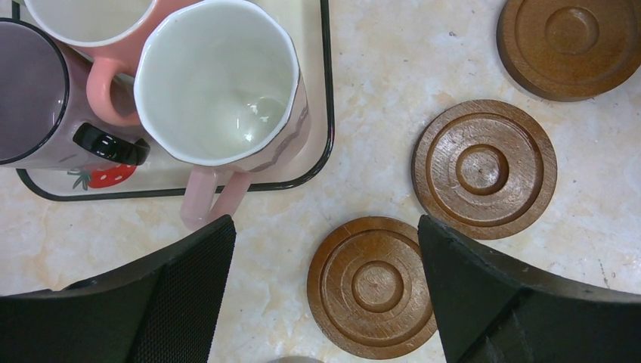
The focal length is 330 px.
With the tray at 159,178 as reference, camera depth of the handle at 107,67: closer.
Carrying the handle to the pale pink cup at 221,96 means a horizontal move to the right in the frame.
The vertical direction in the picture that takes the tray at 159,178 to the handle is up.
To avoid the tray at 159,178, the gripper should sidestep right.
